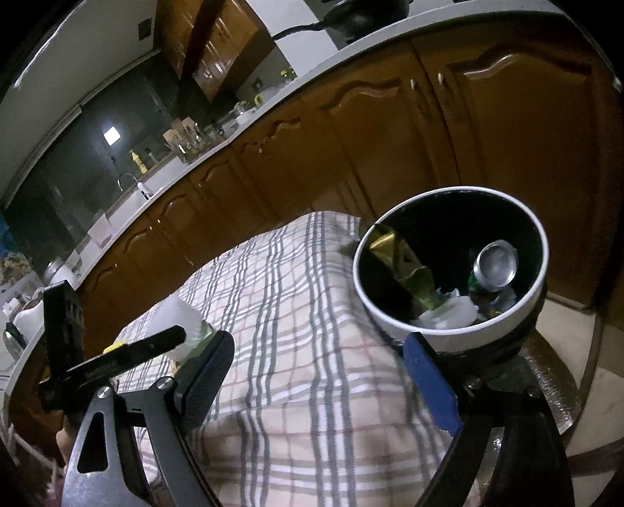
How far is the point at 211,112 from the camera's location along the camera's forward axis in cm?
171.7

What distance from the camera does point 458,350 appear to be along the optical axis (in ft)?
0.50

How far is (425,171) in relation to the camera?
570 millimetres

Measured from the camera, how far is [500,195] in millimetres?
199

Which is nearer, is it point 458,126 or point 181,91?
point 458,126

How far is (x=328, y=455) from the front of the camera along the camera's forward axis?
0.13 meters

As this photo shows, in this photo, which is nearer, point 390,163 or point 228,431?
point 228,431

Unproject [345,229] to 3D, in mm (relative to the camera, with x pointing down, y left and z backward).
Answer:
(-74, -53, -444)

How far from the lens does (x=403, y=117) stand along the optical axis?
19.23 inches

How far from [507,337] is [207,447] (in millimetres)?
303

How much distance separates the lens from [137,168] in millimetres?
1459

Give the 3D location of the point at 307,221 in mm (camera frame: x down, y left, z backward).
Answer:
(-88, 19, -441)

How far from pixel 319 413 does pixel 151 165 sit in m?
2.20

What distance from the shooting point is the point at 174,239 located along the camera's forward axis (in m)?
1.34

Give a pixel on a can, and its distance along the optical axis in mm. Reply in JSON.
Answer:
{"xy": [495, 265], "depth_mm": 200}

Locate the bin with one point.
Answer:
(390, 312)

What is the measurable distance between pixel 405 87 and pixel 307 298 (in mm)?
519

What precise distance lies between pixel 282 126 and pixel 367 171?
429 millimetres

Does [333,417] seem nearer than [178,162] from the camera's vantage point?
Yes
